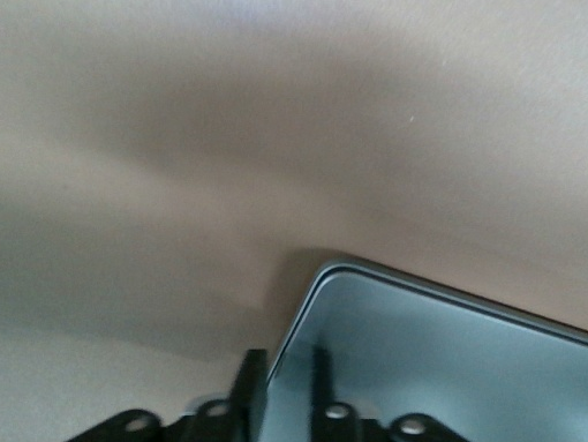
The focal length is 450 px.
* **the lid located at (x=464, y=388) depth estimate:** 18 cm
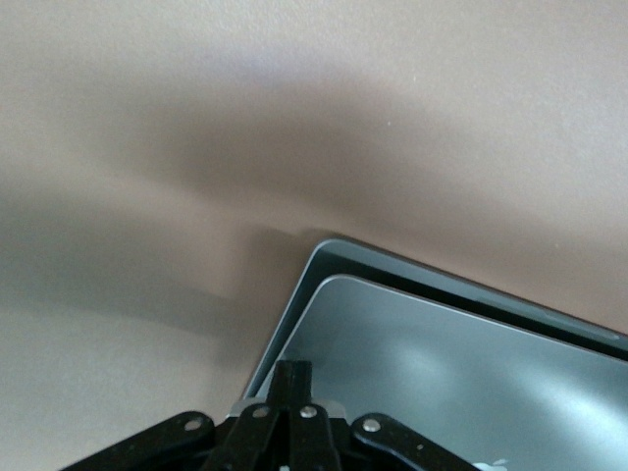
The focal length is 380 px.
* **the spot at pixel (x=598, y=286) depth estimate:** 20 cm
